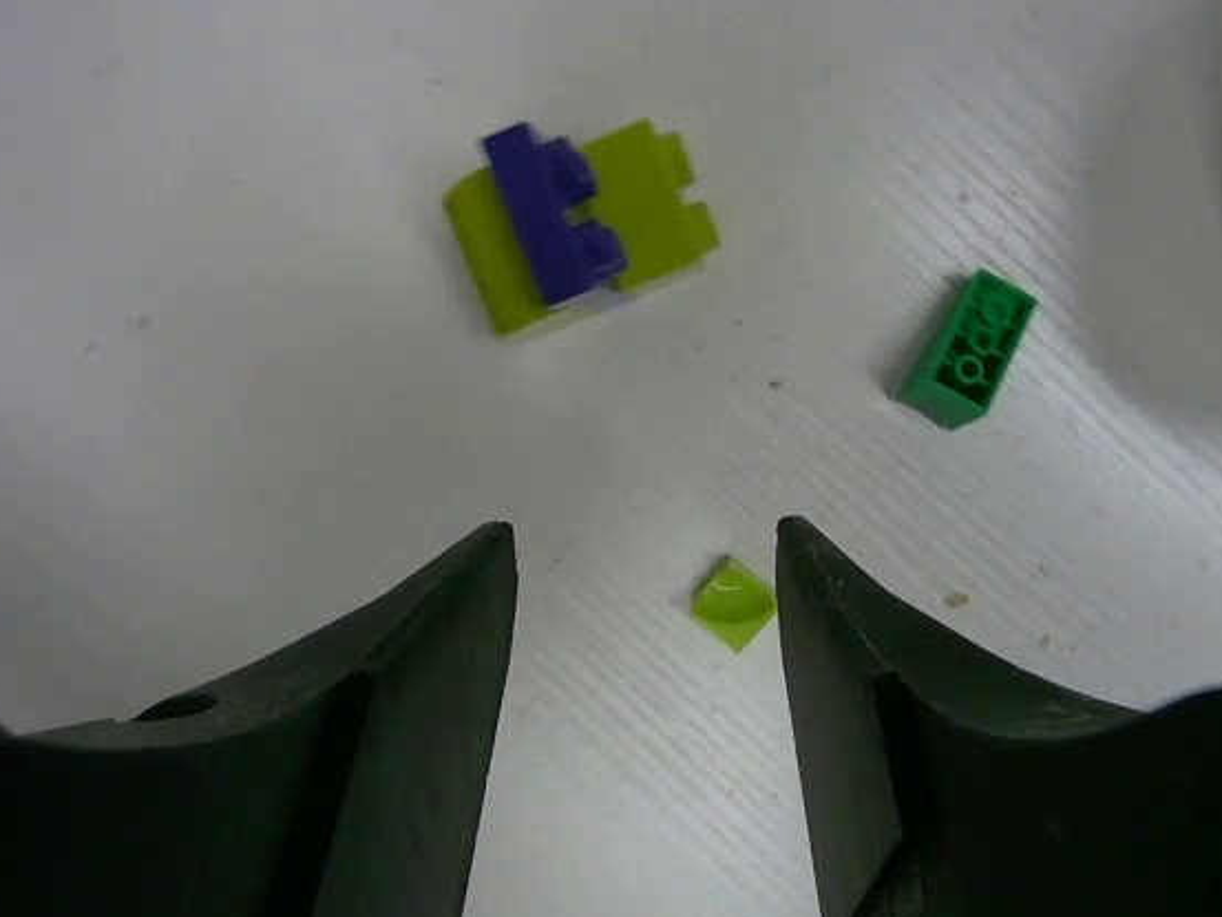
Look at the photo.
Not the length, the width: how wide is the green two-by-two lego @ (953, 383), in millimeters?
18 millimeters
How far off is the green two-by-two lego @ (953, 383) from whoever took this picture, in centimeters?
19.8 centimeters
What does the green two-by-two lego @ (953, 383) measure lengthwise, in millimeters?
36 millimeters
